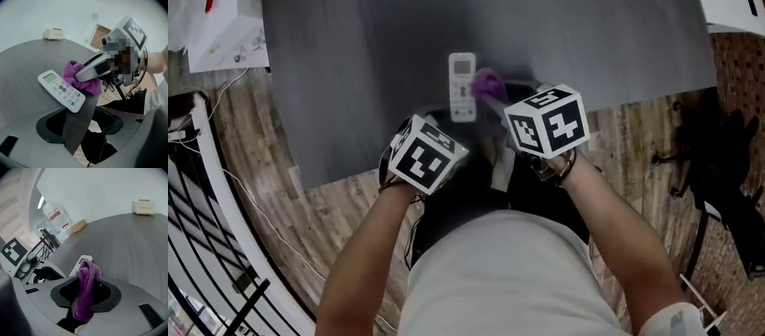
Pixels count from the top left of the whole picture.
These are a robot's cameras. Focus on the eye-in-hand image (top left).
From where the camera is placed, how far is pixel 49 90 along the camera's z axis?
0.300 ft

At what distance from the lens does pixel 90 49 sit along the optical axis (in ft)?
2.14

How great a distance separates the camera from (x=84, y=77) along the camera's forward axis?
0.12 metres

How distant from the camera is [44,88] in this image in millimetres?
105

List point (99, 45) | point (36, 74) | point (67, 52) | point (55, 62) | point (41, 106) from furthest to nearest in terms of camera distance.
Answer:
point (99, 45) > point (67, 52) > point (55, 62) > point (36, 74) > point (41, 106)

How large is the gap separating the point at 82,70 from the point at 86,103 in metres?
0.09

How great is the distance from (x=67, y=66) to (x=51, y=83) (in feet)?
0.19

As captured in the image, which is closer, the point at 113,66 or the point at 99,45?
the point at 113,66

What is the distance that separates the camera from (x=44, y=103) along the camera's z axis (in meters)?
0.09

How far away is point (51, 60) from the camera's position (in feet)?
0.58

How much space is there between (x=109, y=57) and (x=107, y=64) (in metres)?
0.02

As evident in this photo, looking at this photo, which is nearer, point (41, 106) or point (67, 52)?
point (41, 106)

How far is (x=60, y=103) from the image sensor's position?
0.338ft

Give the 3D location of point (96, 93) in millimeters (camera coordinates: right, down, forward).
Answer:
(39, 30, 147)

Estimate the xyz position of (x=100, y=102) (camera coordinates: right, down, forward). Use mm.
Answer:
(416, 444, 1153)

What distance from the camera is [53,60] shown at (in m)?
0.18

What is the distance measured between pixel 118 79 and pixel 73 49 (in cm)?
44.3
